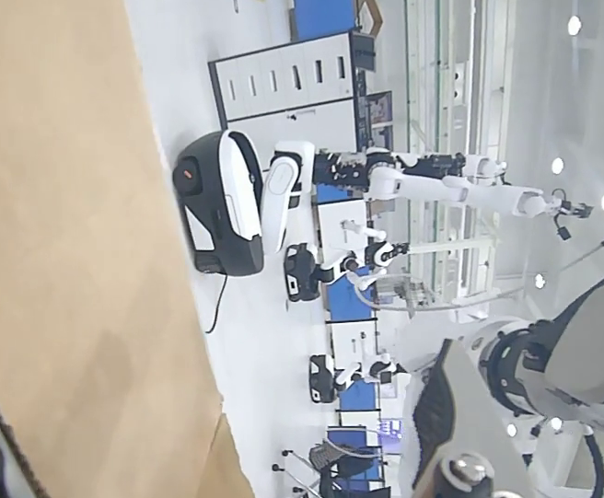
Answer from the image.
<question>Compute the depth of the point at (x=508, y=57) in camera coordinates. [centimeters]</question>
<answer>approximately 633.0 centimeters</answer>
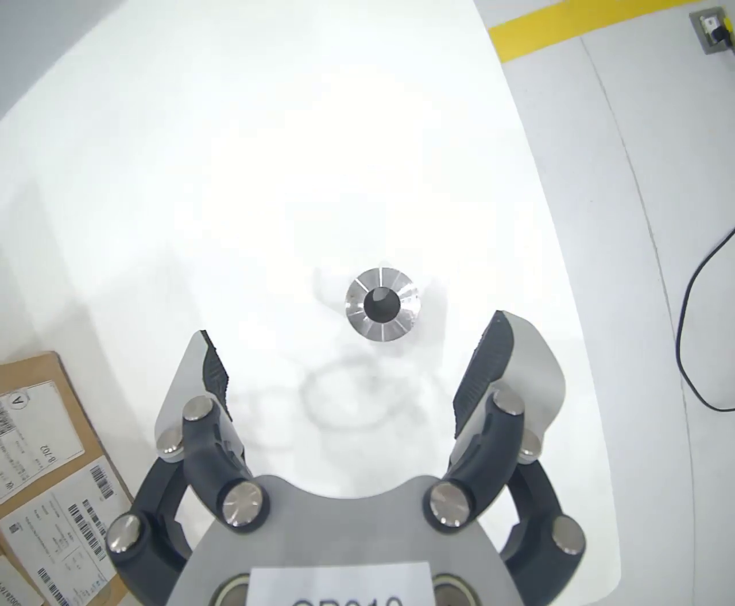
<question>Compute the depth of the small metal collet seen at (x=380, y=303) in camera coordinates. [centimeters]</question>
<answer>approximately 13.8 centimeters</answer>
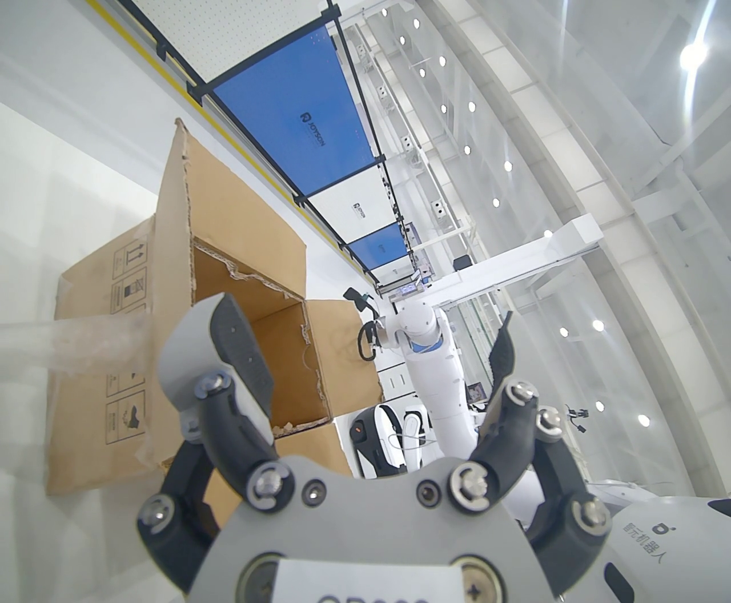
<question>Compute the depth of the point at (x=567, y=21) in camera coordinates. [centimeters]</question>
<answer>approximately 360.7 centimeters</answer>
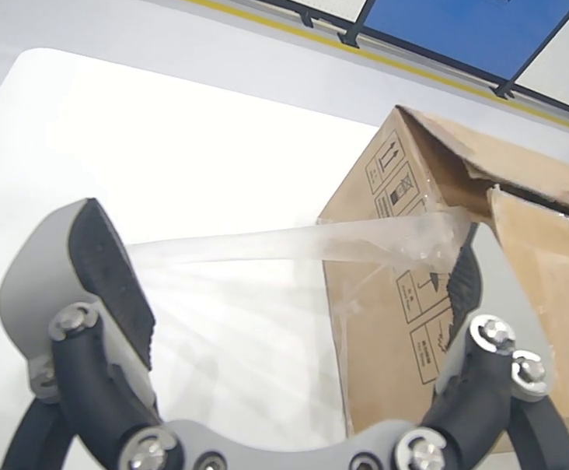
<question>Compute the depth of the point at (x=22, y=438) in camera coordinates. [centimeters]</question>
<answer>approximately 7.8 centimeters</answer>
